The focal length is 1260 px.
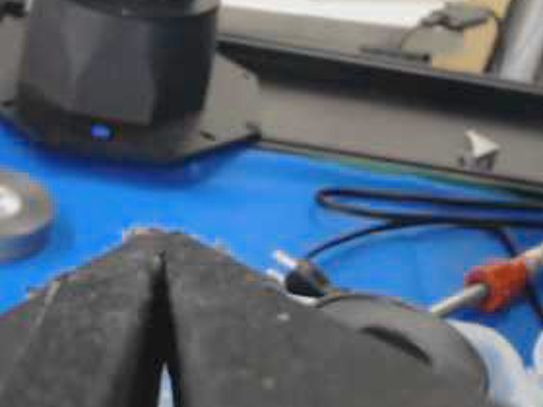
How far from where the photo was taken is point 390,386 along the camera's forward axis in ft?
0.327

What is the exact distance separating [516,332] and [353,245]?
0.106 meters

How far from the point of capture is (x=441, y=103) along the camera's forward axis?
35.78 inches

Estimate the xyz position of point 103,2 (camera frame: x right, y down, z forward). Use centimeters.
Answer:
(-9.8, -11.8, 73.6)

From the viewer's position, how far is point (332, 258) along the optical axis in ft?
2.316

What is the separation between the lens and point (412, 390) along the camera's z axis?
9.9cm

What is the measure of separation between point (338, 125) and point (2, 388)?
30.45 inches

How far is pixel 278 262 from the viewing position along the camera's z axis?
687 millimetres

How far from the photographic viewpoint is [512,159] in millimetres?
846

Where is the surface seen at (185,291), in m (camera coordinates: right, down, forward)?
(-0.009, 0.009, 0.129)

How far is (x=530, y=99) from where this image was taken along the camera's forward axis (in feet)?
2.977

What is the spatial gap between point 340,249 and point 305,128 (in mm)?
157

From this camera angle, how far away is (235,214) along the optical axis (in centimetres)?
72.9

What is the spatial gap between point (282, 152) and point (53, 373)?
70.3 centimetres

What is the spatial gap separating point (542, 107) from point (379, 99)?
0.114 meters

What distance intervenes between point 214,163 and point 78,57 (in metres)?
0.106

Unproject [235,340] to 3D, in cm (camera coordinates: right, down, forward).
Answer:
(-0.3, 1.2, 11.2)

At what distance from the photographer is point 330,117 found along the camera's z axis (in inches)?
34.33
